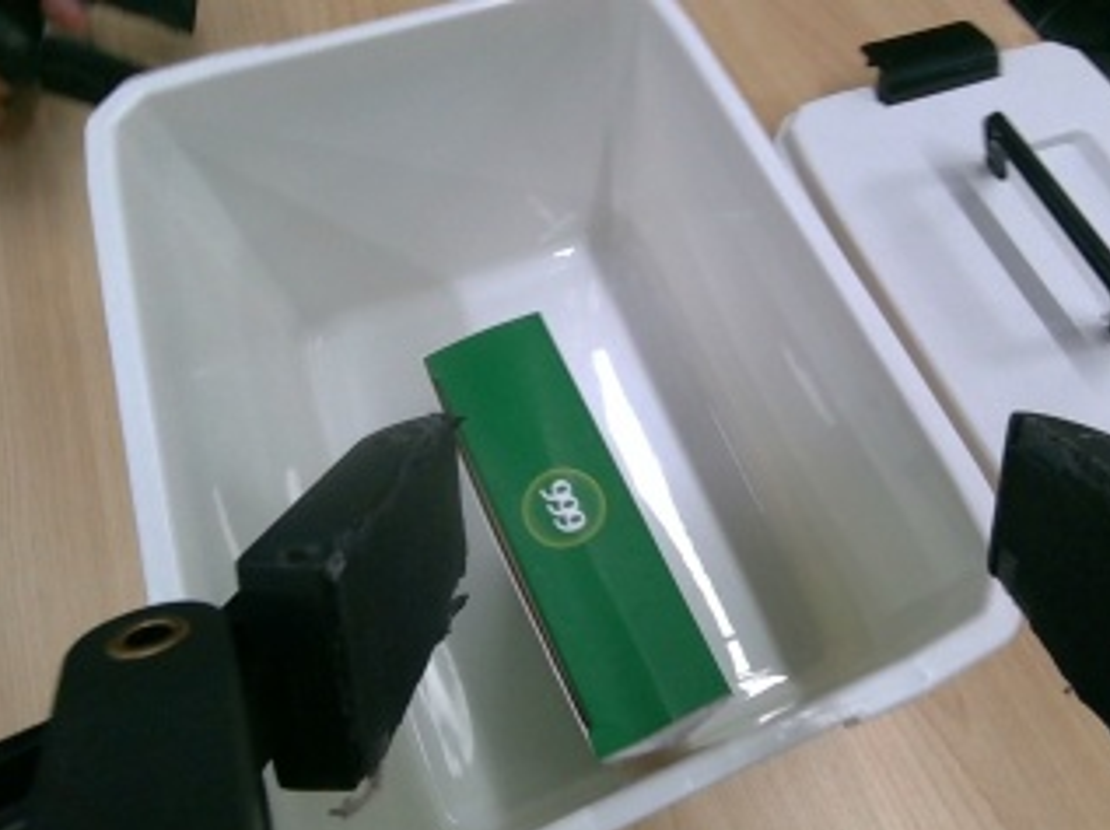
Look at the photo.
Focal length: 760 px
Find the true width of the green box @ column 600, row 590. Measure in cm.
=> The estimated width of the green box @ column 600, row 590 is 2.7 cm.
